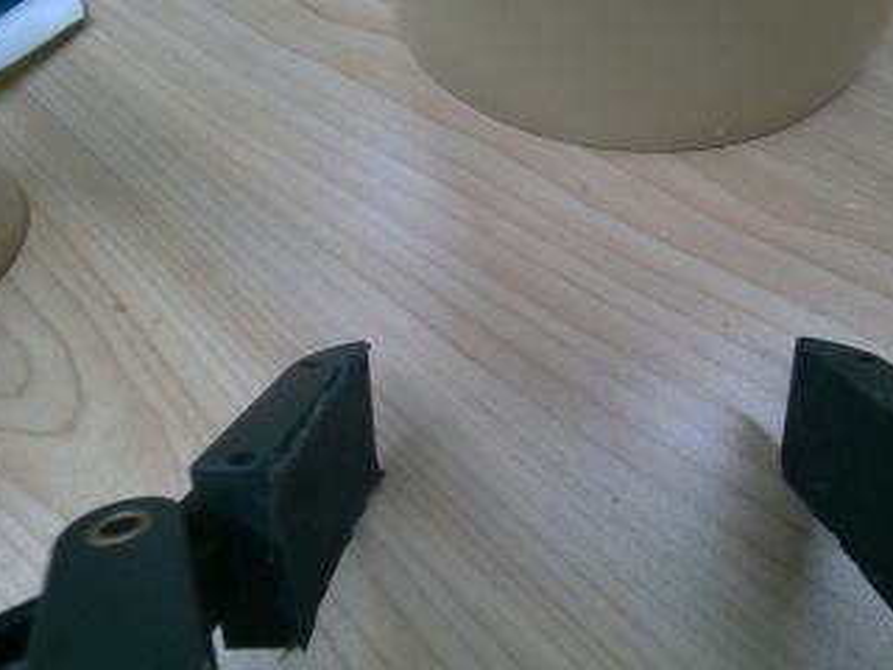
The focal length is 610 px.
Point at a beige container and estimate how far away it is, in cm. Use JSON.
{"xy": [651, 76], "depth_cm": 12.6}
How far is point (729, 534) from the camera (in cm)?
9.9
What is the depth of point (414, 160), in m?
0.141
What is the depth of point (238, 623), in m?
0.061
